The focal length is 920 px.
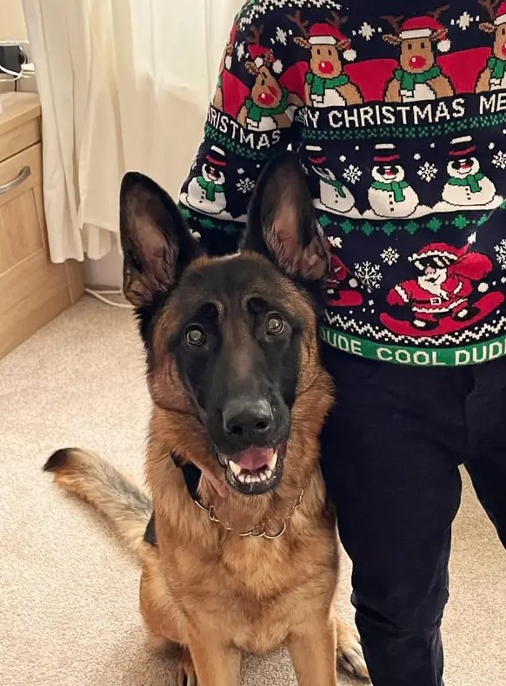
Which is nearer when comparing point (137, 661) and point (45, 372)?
point (137, 661)

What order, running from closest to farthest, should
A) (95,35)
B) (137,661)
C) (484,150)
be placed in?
(484,150), (137,661), (95,35)

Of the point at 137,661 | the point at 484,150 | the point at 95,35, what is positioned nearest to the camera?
the point at 484,150

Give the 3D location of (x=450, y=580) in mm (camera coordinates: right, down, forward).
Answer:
(414, 494, 1927)

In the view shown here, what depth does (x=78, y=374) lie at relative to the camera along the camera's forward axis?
280 cm

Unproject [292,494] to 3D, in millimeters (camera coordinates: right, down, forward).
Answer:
(55, 202, 1253)

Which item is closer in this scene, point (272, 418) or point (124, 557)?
point (272, 418)

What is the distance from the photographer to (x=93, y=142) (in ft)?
9.42

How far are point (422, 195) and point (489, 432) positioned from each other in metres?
0.30

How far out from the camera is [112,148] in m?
2.88

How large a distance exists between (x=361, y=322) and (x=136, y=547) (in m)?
1.00

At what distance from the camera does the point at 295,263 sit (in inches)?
44.4

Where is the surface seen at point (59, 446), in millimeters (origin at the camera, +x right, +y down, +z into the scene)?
(-497, 265, 2478)

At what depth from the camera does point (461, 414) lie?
1099mm

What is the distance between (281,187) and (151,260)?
0.64 feet

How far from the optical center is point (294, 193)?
3.50ft

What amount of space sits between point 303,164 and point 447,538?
0.52 m

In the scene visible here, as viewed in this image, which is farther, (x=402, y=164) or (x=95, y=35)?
(x=95, y=35)

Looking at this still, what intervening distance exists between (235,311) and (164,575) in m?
0.47

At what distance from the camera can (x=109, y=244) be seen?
311 cm

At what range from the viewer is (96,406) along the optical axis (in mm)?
2627

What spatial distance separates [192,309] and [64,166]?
1.93 meters

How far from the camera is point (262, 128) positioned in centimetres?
111
